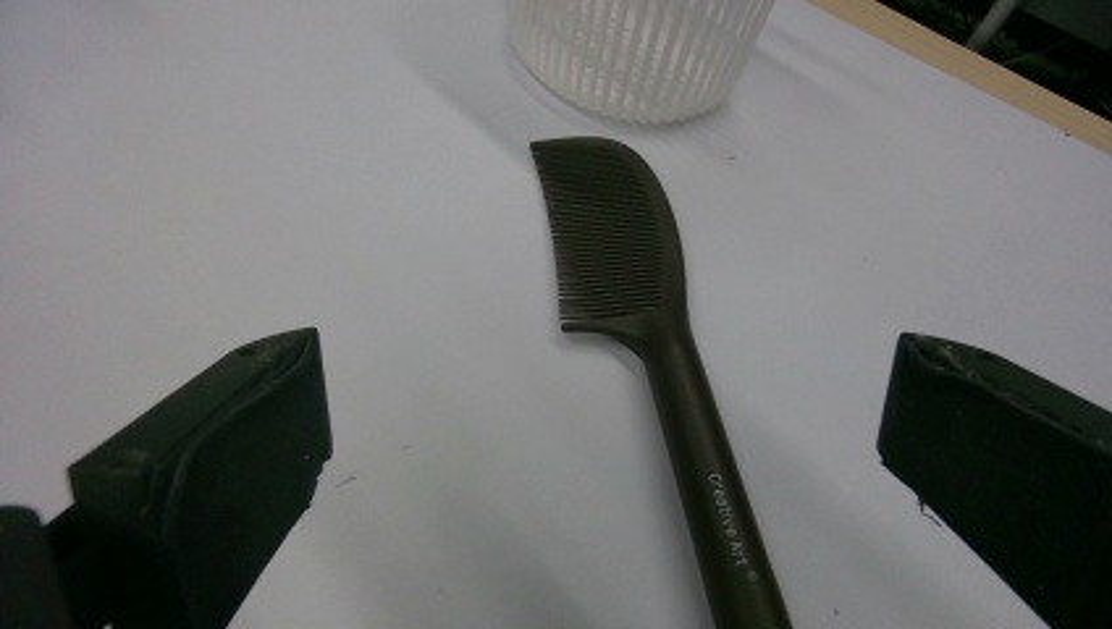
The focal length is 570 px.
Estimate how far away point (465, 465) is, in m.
0.173
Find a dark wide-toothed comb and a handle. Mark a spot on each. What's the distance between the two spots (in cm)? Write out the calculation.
Dark wide-toothed comb: pixel (615, 234), depth ≈ 22.3 cm
Handle: pixel (738, 583), depth ≈ 14.5 cm
Offset in the image plane ≈ 10.2 cm
Depth offset = 22.3 - 14.5 = 7.8 cm
Distance = √(offset in the image plane² + depth offset²) = √(10.2² + 7.8²) = 12.8 cm
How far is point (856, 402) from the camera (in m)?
0.199
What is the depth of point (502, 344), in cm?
19.8
